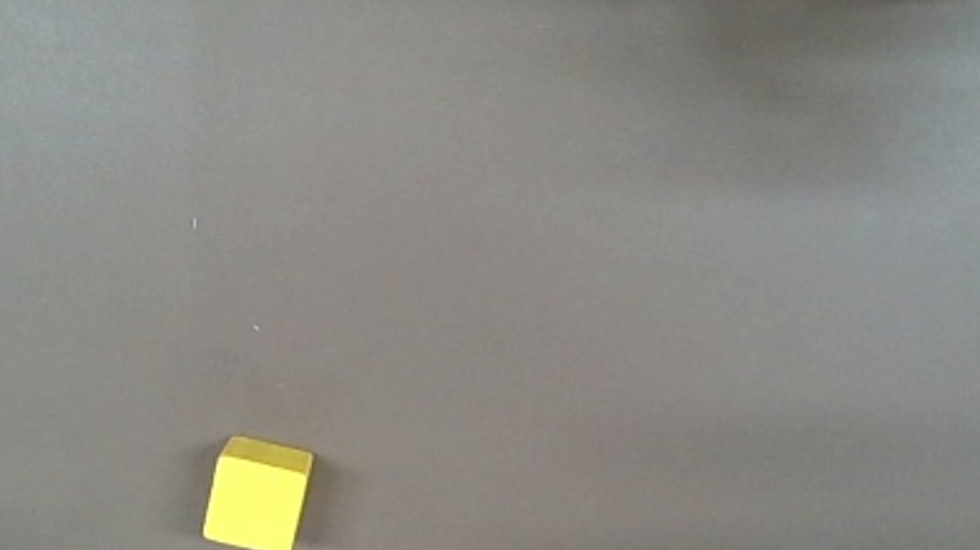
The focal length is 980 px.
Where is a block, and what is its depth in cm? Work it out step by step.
Position in the image: (257, 490)
Opposite edges: (245, 549), (269, 443)
Apparent span = √((269 − 245)² + (549 − 443)²) = 109 px
Actual span ≈ 6.0 cm
Depth = focal length × actual span ÷ apparent span = 980 × 6.0 ÷ 109 = 53.9 cm
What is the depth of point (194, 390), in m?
0.57
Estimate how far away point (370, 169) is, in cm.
54.5
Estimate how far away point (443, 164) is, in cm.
54.5
